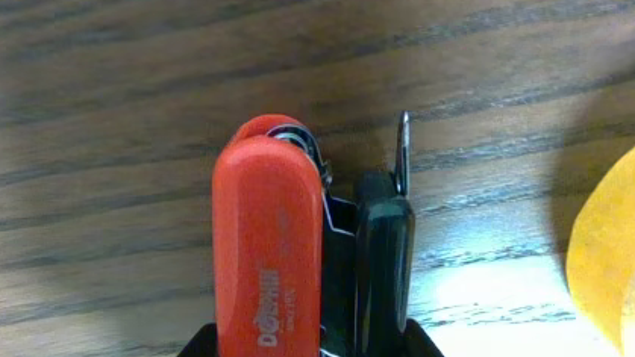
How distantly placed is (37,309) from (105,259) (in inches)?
0.77

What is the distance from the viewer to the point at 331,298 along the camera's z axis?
0.076 meters

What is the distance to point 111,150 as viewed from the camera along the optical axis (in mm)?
89

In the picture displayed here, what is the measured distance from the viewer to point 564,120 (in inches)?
3.36

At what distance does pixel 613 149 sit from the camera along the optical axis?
0.284ft

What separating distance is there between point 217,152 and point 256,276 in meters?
0.028

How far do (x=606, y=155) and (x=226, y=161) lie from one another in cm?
6.6

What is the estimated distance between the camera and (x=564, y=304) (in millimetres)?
95

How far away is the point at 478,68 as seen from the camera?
0.084 m

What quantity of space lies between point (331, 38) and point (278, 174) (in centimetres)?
2.9

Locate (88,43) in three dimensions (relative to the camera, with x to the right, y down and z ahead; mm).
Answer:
(-40, -23, 83)

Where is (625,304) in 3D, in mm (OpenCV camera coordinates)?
(47, 19, 76)

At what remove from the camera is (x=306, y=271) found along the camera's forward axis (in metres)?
0.070

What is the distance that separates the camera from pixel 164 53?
8.3cm

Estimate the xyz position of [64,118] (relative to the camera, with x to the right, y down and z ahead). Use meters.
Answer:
(-0.046, -0.011, 0.087)

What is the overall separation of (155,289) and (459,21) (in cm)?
7.5

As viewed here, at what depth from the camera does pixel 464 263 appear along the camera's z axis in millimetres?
93

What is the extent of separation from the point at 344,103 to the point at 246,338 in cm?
4.2
